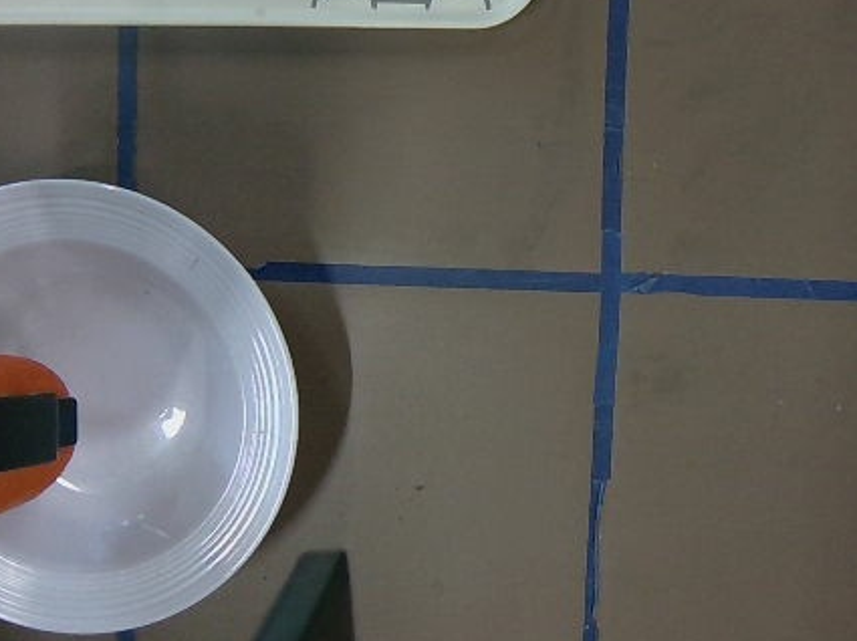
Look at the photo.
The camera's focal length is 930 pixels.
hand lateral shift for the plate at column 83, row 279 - left: 25.0 cm
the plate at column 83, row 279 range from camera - 46.1 cm
